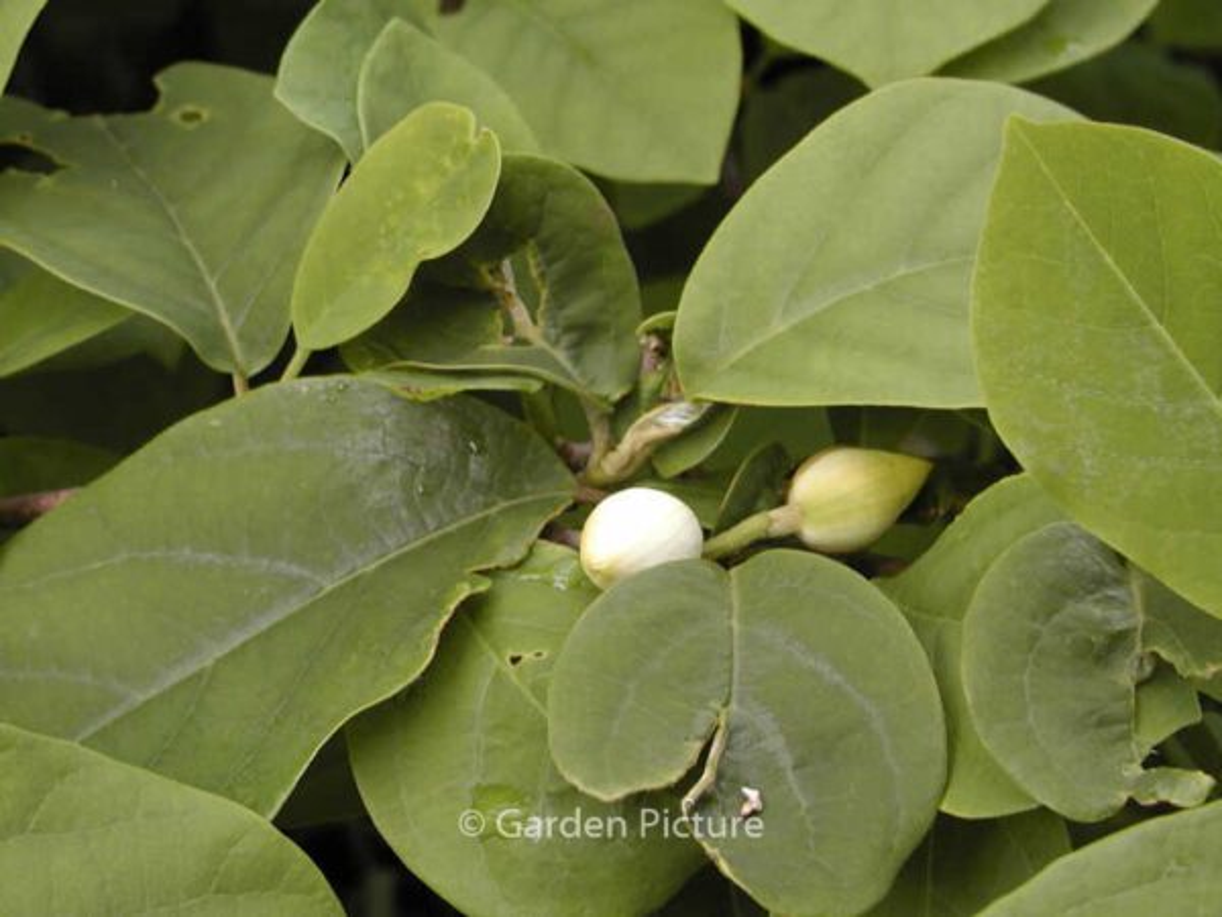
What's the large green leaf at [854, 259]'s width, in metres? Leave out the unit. 0.066
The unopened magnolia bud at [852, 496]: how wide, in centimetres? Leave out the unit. 2.1
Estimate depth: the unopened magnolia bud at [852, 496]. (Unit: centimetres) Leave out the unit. 57.8
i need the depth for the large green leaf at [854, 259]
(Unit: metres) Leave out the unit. 0.586
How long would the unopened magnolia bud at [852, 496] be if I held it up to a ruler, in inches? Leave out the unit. 1.2
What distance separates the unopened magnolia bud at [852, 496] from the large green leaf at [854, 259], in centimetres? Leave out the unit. 5.1
